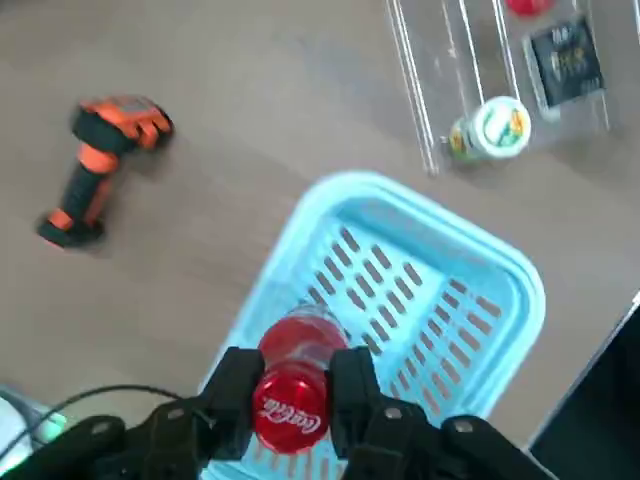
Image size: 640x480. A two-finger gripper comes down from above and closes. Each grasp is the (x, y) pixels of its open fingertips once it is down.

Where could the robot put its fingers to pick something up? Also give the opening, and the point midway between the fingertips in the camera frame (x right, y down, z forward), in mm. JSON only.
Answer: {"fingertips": [[479, 95], [501, 167]], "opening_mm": 79, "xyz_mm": [176, -118, 404]}

